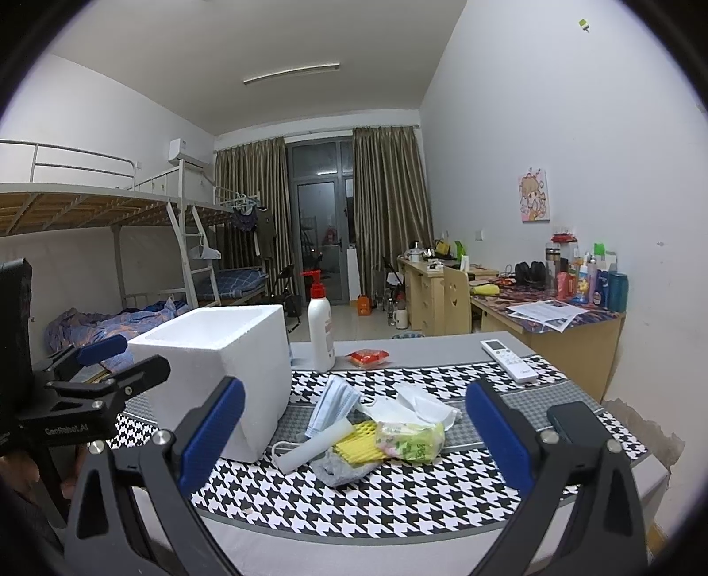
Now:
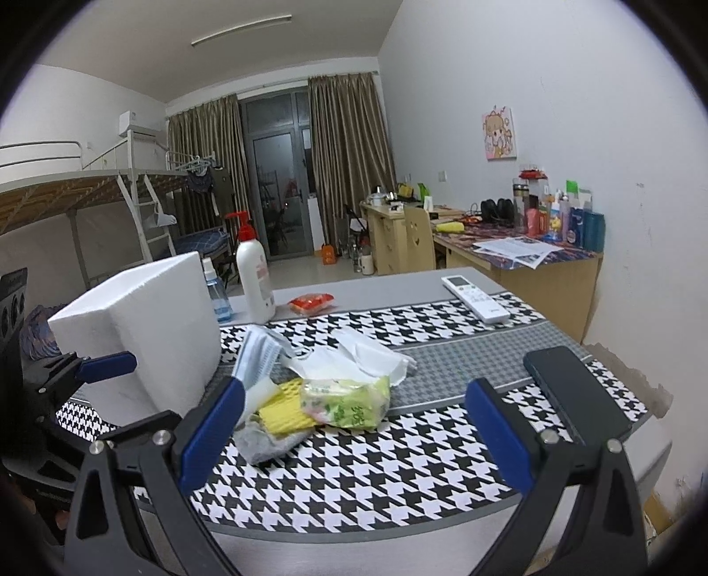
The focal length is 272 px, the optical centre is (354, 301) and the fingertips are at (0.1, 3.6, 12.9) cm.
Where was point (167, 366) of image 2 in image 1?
[258, 403]
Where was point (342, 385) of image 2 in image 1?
[410, 427]
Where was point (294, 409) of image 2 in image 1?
[368, 445]
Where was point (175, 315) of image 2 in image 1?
[265, 359]
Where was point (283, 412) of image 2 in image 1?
[359, 446]
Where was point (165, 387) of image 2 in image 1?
[254, 421]
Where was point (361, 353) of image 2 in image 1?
[419, 403]
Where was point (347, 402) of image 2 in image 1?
[415, 440]
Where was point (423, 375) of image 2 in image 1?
[467, 423]
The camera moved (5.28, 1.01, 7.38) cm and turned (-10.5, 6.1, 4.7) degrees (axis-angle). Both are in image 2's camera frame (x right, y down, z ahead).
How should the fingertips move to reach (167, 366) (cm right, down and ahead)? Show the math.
Match in image 1: (258, 403)
Lens distortion: too large to triangulate
Depth by eye ~ 22.1 cm
Right of the camera ~ -18.9 cm
Down from the camera ~ 6.6 cm
From the fingertips = (right, down, depth) - fingertips = (-18.9, 6.6, 22.1) - (0.1, 3.6, 12.9) = (-19.0, 3.0, 9.2) cm
Is that point where the fingertips would close? no
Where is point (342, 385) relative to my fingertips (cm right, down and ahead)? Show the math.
Match in image 1: (410, 427)
Lens distortion: too large to triangulate
Depth by eye ~ 24.1 cm
Right of the camera ~ -1.1 cm
Down from the camera ~ 7.7 cm
From the fingertips = (right, down, depth) - fingertips = (-1.1, 7.7, 24.1) - (0.1, 3.6, 12.9) = (-1.2, 4.1, 11.2) cm
Is that point where the fingertips would close? no
